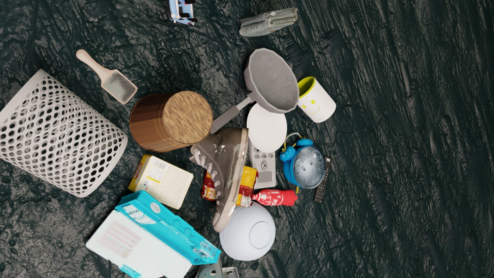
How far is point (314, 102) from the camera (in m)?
0.944
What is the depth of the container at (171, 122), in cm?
72.0
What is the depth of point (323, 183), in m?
1.042
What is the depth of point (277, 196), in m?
0.908
